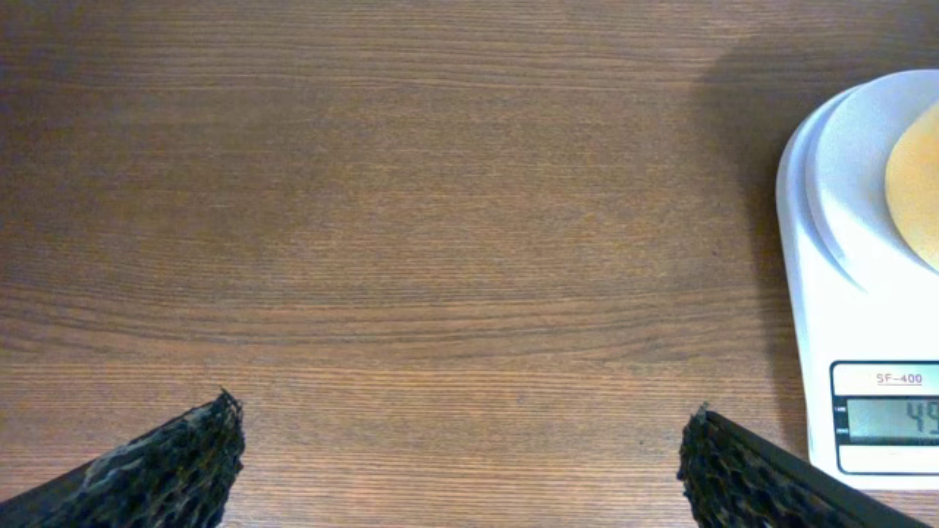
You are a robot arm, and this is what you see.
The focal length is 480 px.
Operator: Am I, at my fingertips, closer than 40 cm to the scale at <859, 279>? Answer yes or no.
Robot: Yes.
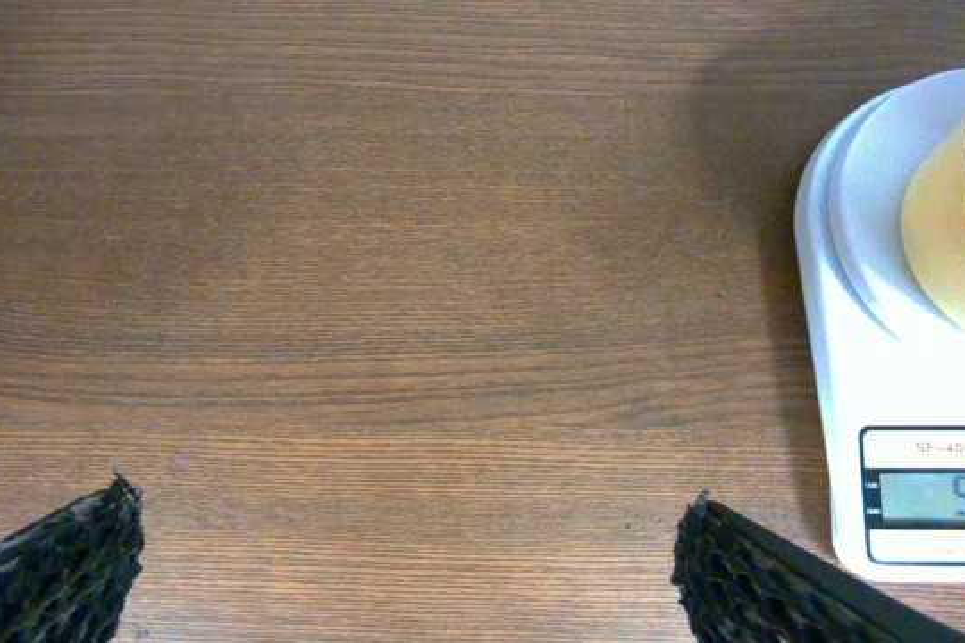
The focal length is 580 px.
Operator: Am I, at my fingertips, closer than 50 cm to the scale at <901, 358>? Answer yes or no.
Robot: Yes.
